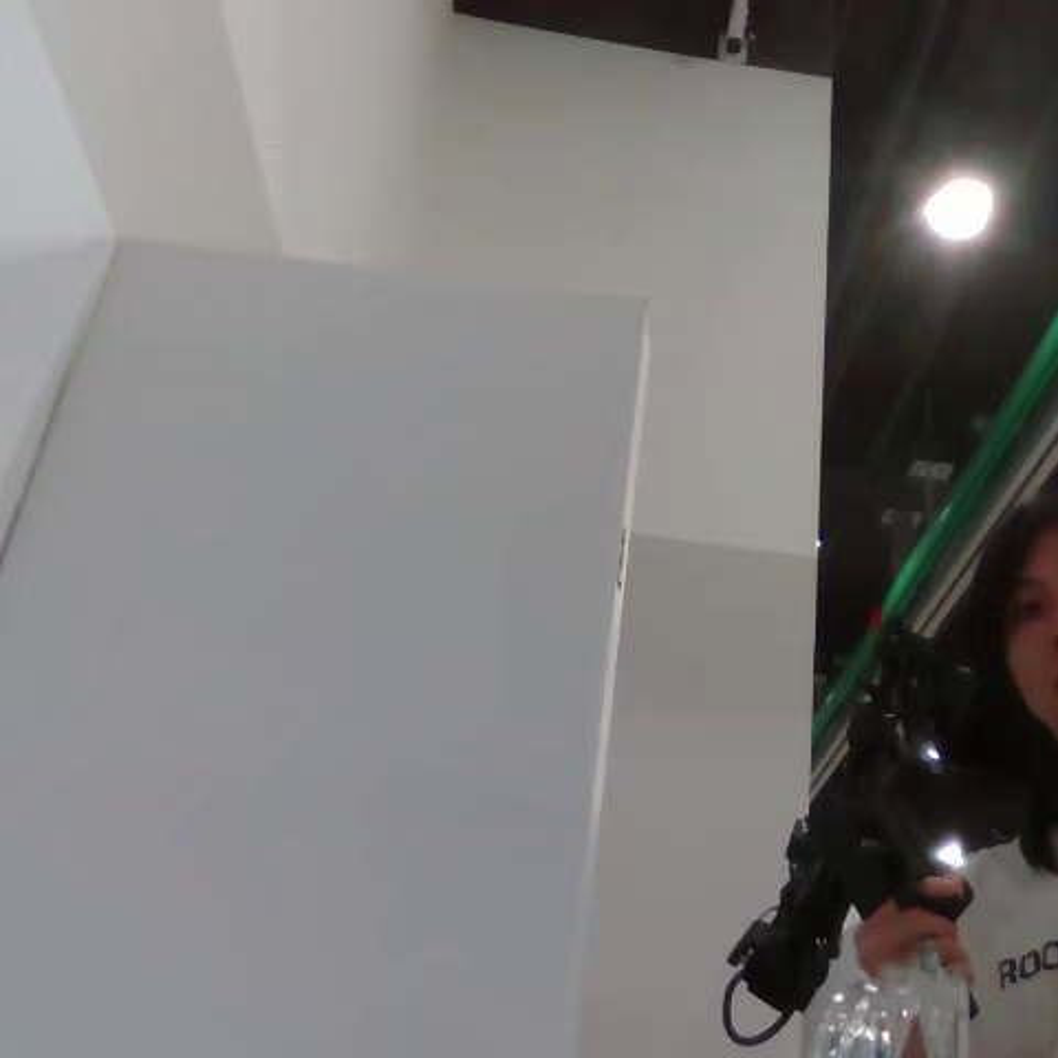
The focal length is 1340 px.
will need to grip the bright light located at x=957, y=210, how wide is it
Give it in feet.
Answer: About 0.6 ft, judging by the image.
